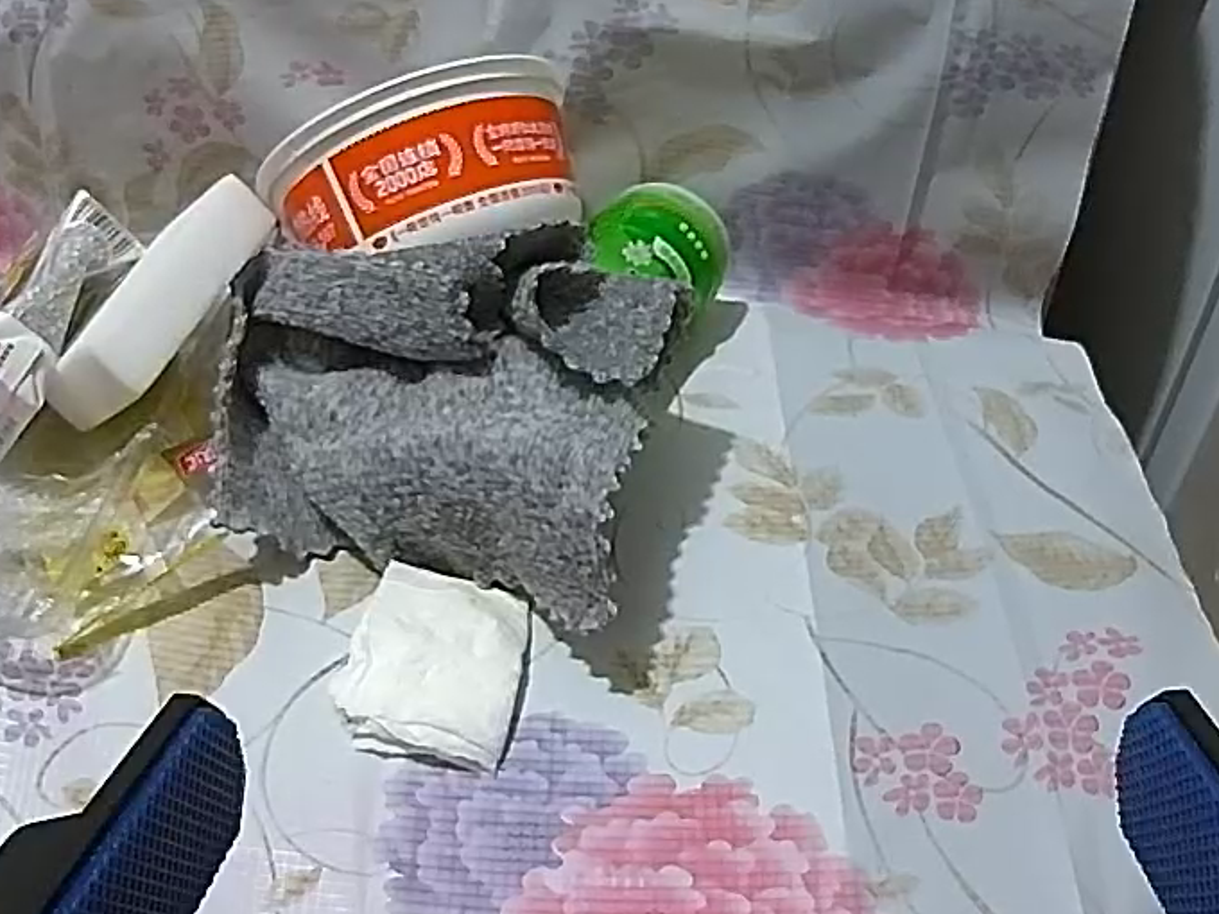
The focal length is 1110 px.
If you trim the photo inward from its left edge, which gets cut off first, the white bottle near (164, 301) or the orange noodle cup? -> the white bottle
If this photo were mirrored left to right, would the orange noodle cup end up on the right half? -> yes
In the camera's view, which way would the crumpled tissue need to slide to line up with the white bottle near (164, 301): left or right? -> left
